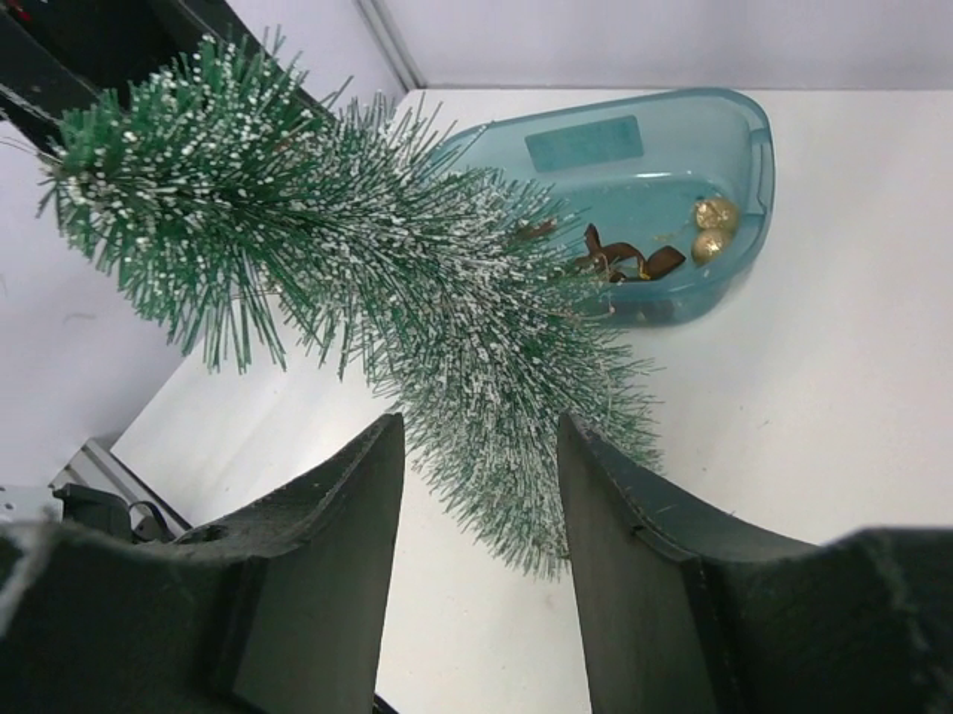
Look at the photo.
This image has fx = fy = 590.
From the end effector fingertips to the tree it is 76 millimetres.
